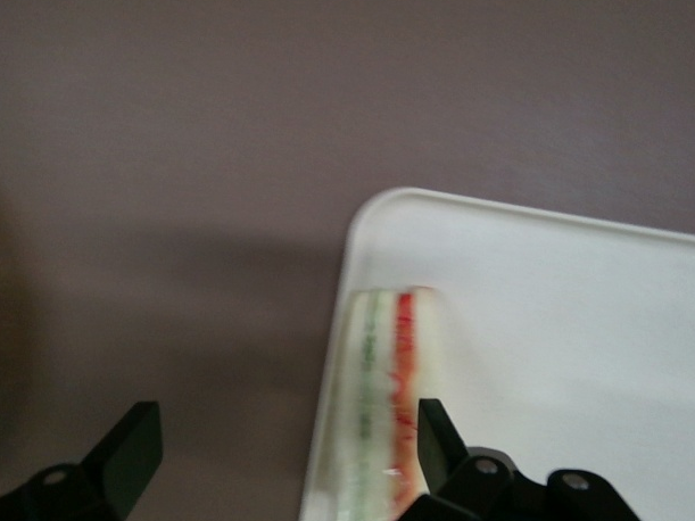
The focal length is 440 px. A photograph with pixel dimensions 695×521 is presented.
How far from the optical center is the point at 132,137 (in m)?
0.287

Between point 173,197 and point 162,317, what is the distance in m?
0.082

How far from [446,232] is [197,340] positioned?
178 millimetres

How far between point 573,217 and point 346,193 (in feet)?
0.438

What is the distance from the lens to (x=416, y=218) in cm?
26.7

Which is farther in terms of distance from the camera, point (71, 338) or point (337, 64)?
point (71, 338)

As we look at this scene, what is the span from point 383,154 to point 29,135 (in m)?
0.242

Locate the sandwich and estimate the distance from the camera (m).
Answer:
(390,403), 0.234 m

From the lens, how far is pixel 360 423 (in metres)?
0.235

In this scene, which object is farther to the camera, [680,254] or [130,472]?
[680,254]

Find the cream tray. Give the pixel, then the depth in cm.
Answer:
(546, 324), 26.3 cm

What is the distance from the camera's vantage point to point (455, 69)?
257mm

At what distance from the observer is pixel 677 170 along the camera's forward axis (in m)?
0.246

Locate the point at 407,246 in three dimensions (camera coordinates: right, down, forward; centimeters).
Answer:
(3.7, -0.9, 26.9)

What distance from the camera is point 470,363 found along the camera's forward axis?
10.68 inches

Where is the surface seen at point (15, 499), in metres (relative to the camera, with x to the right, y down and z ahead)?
(-0.072, 0.052, 0.095)

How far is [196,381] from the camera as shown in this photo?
0.299 meters

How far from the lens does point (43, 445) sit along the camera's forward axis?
321mm
